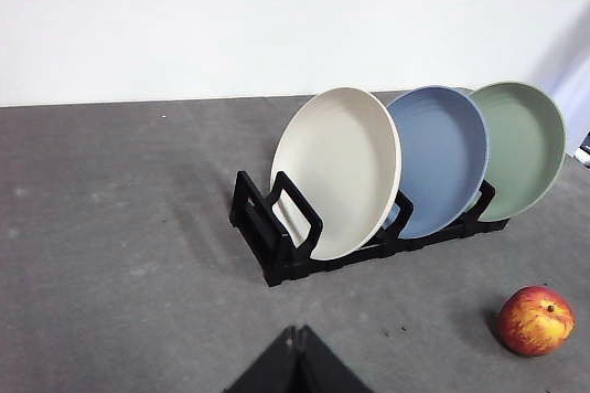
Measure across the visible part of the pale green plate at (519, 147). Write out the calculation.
Physical span ≈ 18.1 cm
Edge pixels: (515, 83), (524, 209)
Span in pixels = √((524 - 515)² + (209 - 83)²) = 126 px
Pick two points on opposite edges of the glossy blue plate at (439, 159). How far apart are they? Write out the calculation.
Physical span ≈ 18.1 cm
Edge pixels: (434, 88), (446, 224)
Span in pixels = √((446 - 434)² + (224 - 88)²) = 137 px
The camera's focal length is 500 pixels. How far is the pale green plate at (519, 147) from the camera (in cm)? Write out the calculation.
Distance from the camera = focal length × physical span / span in pixels = 500 × 18.1 / 126 = 71.8 cm
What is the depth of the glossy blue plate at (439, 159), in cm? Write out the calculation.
Distance from the camera = focal length × physical span / span in pixels = 500 × 18.1 / 137 = 66.1 cm
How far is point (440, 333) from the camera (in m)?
0.58
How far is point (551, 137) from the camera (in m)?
0.68
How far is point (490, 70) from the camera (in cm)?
118.0
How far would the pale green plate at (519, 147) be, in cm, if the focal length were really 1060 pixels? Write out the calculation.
Distance from the camera = focal length × physical span / span in pixels = 1060 × 18.1 / 126 = 152.3 cm
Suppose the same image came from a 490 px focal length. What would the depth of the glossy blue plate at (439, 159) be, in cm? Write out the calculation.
Distance from the camera = focal length × physical span / span in pixels = 490 × 18.1 / 137 = 64.7 cm
